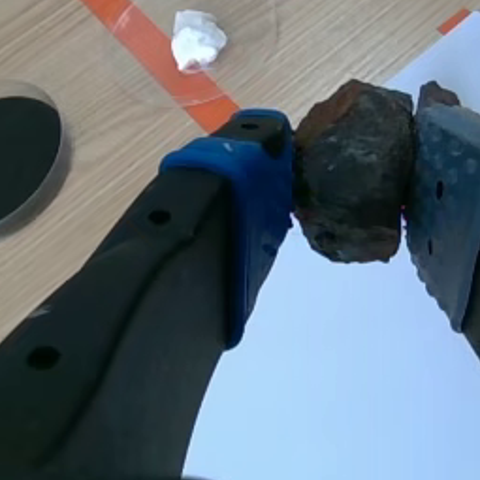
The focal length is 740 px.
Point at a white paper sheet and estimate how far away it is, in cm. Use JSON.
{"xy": [354, 432], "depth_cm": 26.7}
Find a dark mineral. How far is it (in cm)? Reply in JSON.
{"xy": [354, 144], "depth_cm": 13.5}
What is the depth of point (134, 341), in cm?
8.3
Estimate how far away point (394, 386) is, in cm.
27.3
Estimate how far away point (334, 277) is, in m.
0.300
